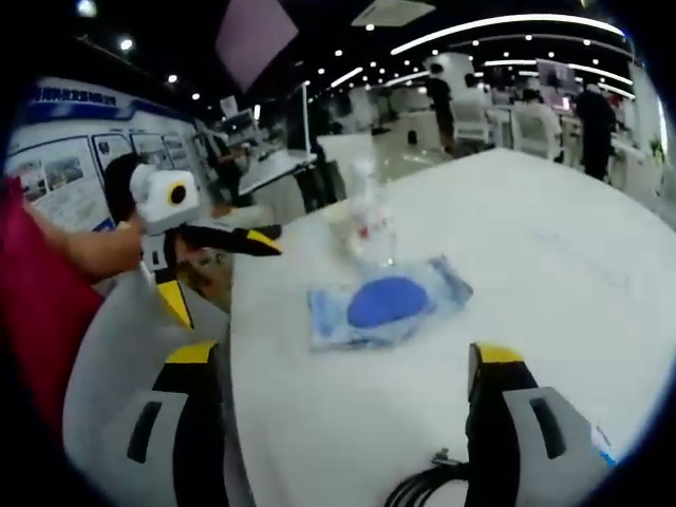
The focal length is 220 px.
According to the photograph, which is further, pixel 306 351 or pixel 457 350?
pixel 306 351

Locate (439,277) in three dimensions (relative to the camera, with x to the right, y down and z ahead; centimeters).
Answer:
(13.9, 4.0, 29.8)

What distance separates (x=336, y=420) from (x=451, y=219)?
1.387ft

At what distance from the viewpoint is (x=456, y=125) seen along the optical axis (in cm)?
238.6

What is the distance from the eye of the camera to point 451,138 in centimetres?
301.7

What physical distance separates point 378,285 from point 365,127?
16.762ft

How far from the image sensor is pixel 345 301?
12.77 inches

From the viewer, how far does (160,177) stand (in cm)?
17.9

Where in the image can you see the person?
(37,306)

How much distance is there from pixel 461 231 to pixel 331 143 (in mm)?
1871

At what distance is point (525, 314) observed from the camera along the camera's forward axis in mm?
210

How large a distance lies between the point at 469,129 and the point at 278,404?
126.26 inches

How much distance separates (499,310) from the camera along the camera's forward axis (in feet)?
0.77

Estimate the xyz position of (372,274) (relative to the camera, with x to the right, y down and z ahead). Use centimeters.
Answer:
(4.7, 4.0, 35.5)

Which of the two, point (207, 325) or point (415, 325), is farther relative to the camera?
point (207, 325)

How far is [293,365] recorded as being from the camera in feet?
0.84

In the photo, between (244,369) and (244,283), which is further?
(244,283)

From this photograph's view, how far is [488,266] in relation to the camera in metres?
0.30
